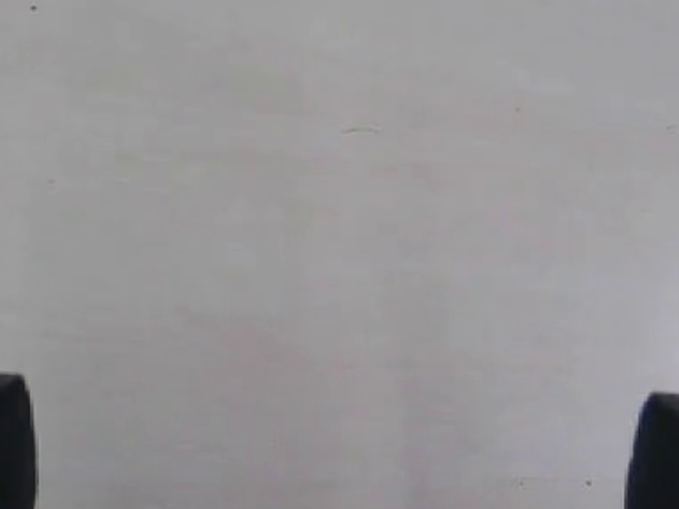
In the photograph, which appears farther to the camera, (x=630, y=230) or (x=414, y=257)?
(x=630, y=230)

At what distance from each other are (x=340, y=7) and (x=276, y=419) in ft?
0.604

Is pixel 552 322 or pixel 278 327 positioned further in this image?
pixel 552 322

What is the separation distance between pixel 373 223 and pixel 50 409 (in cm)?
24.3

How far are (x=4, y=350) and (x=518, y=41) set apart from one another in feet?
0.903

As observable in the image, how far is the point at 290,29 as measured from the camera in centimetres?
36.0

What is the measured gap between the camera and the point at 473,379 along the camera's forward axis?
333 mm

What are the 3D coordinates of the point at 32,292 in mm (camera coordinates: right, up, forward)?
(-97, -12, 275)

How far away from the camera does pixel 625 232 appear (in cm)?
39.8

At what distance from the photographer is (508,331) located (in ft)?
1.146

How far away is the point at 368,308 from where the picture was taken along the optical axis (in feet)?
1.069

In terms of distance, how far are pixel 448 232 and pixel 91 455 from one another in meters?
0.166

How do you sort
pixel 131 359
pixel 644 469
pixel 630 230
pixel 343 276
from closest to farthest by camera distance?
pixel 644 469 < pixel 131 359 < pixel 343 276 < pixel 630 230

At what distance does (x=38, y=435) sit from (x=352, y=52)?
0.292 meters

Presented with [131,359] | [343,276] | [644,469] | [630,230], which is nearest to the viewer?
[644,469]

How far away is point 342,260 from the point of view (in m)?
0.329

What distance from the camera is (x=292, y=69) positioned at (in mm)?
353

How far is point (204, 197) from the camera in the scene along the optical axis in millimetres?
314

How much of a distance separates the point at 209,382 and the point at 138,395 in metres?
0.024

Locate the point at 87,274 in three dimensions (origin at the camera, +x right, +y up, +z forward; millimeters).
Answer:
(-83, -7, 284)

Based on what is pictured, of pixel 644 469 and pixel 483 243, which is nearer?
pixel 644 469

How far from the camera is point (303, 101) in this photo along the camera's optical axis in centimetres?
34.9

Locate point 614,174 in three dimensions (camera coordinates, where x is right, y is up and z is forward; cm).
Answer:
(12.7, 3.8, 41.0)
